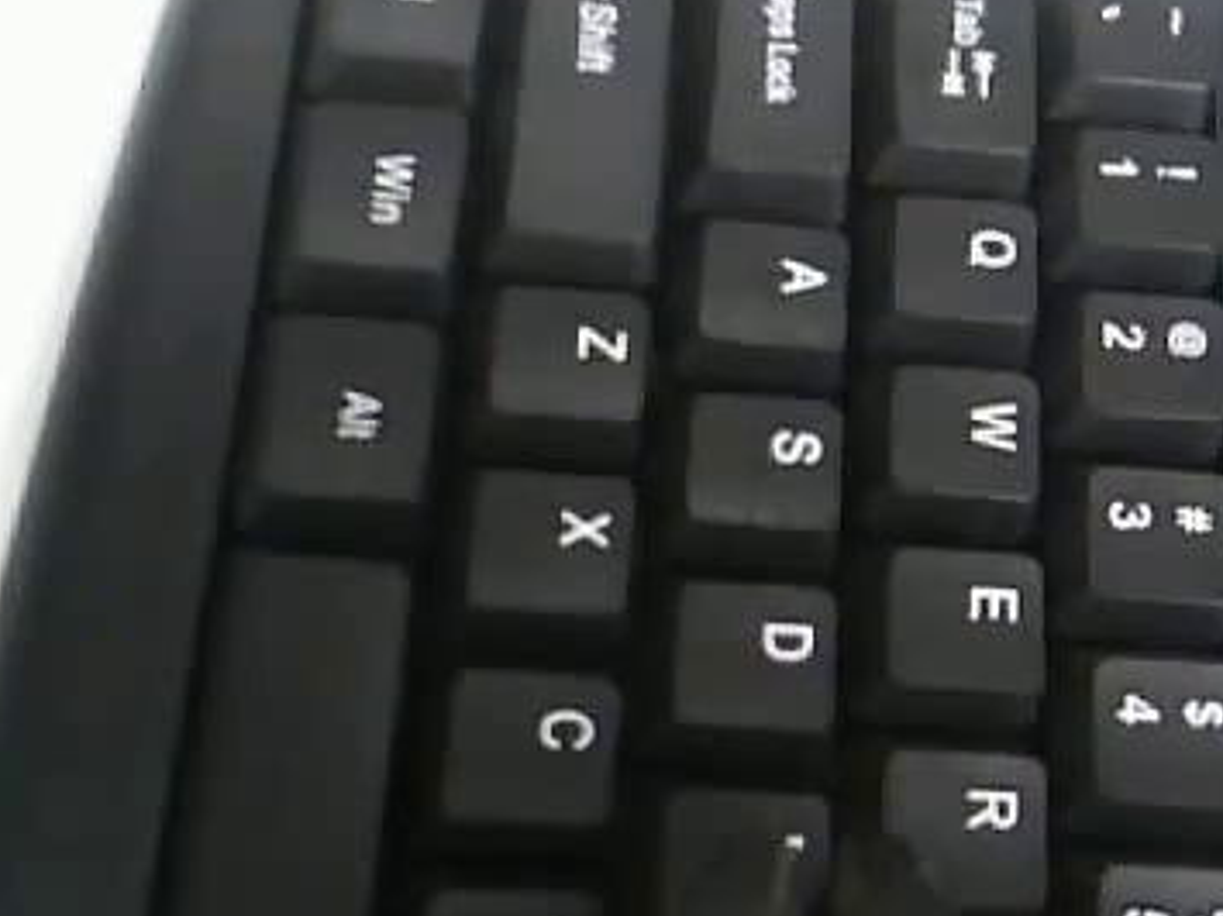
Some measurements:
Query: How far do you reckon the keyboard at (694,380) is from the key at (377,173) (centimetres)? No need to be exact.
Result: Approx. 4 cm
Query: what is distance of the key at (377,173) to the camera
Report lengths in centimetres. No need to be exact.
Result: Approx. 16 cm
